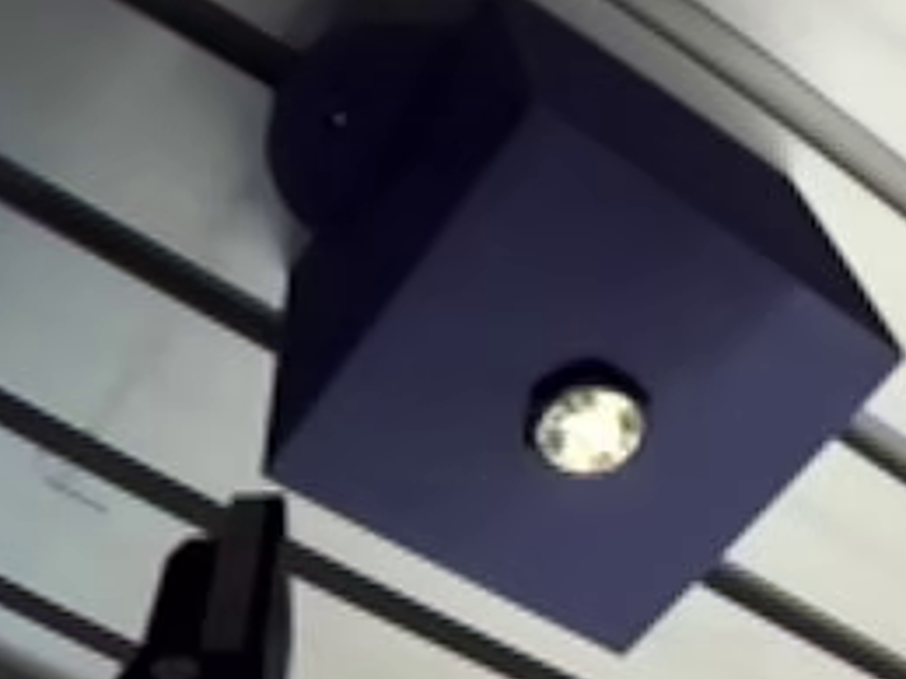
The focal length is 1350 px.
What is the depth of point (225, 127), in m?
0.26
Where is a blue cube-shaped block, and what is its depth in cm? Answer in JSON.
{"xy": [557, 232], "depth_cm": 19.3}
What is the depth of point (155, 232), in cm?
26.9
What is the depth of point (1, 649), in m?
0.33
